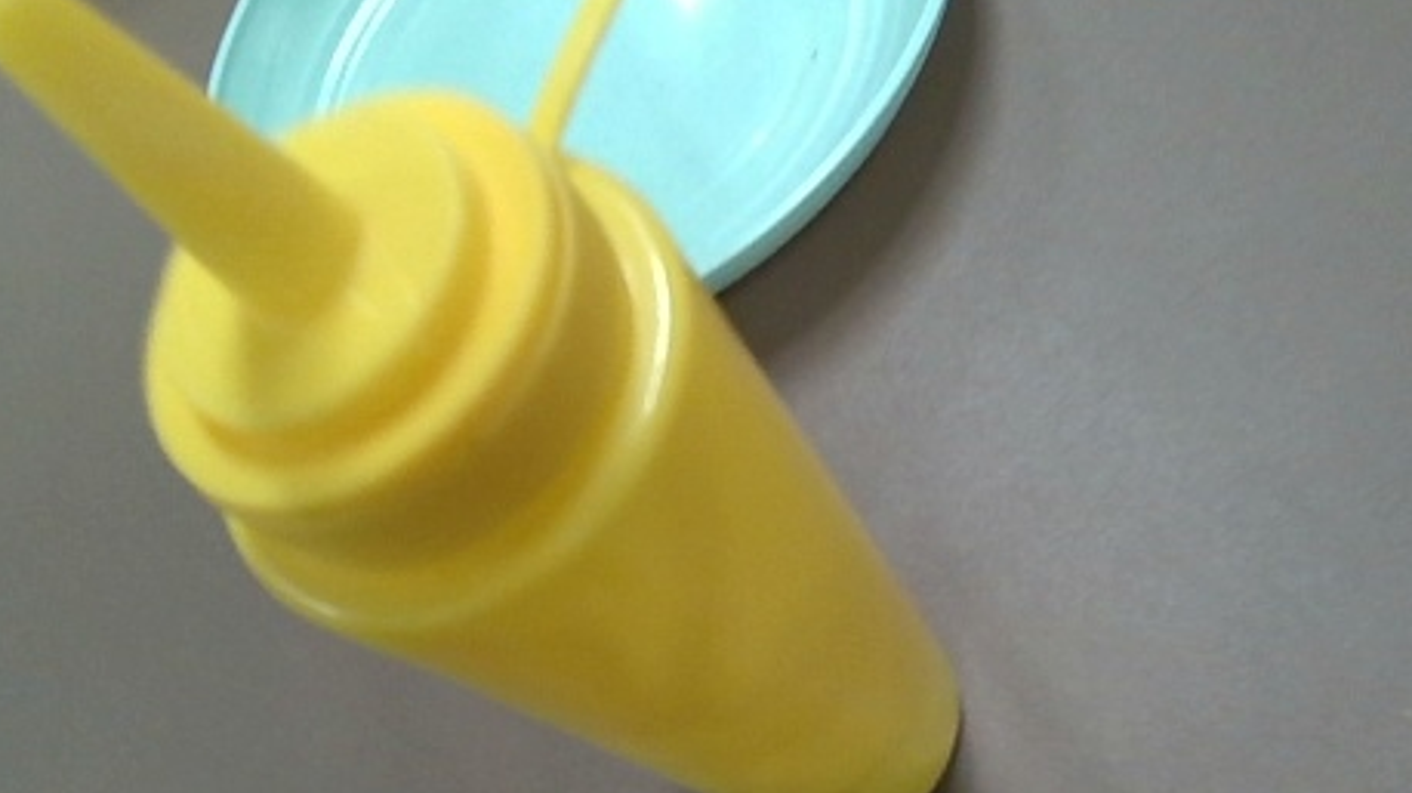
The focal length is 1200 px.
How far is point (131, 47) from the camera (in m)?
0.071
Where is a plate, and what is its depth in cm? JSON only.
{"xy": [781, 13], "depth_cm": 28.3}
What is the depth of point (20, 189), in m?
0.376
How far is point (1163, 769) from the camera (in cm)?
19.8
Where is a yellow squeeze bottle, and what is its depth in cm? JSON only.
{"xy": [467, 411], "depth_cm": 8.4}
